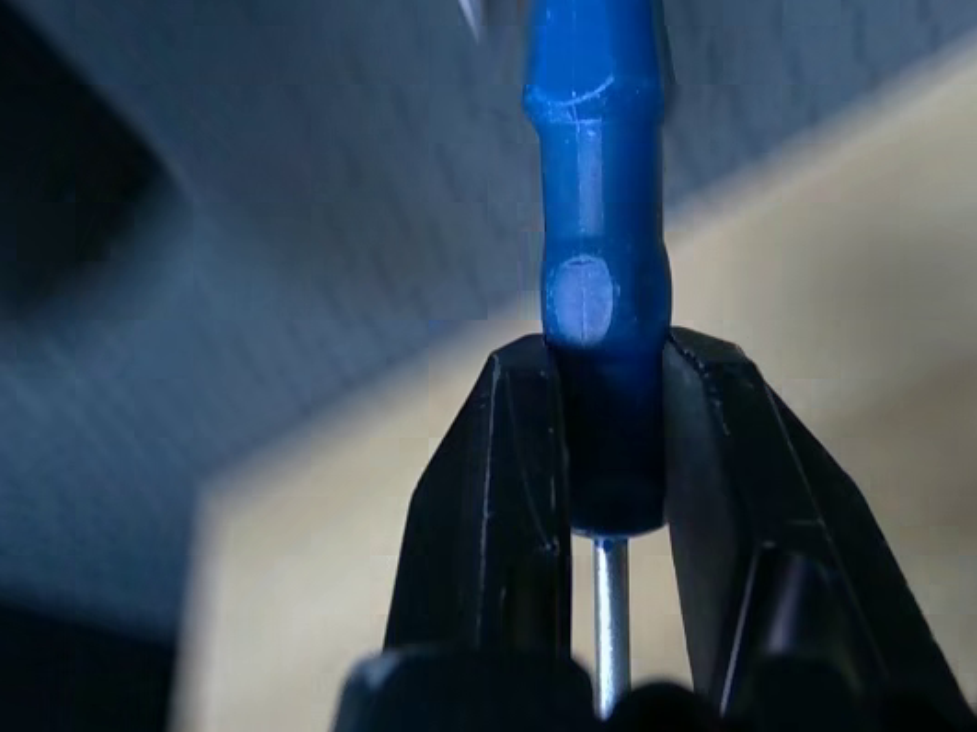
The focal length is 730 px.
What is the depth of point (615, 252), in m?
0.096
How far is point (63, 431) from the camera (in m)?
0.359
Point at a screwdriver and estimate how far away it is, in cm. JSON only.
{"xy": [593, 98], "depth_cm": 9.7}
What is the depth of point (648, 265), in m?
0.098
